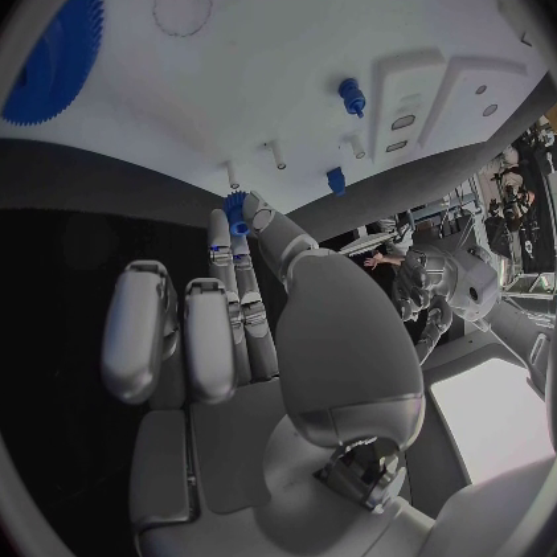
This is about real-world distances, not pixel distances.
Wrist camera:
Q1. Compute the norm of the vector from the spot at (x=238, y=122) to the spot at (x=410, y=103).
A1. It's about 13.1 cm.

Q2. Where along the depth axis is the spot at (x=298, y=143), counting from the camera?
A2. Approximately 13.3 cm.

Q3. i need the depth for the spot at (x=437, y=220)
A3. About 101.6 cm.

